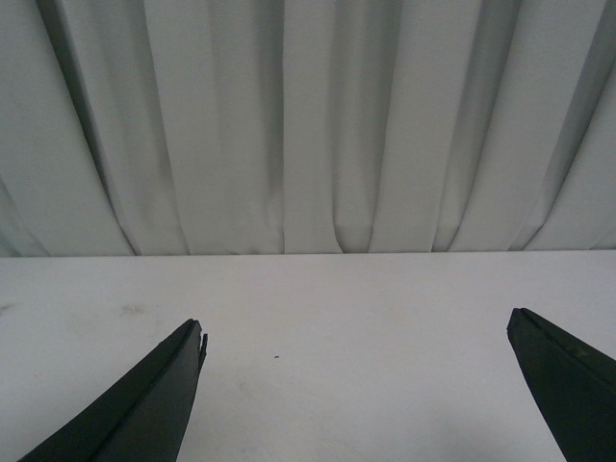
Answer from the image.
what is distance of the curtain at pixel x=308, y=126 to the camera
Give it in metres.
0.457
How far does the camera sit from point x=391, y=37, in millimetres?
425
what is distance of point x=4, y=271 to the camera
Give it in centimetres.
56.5
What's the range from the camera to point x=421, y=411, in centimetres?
36.4
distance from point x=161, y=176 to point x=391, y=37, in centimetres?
33.4
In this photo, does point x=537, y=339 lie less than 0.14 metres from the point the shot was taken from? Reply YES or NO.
YES
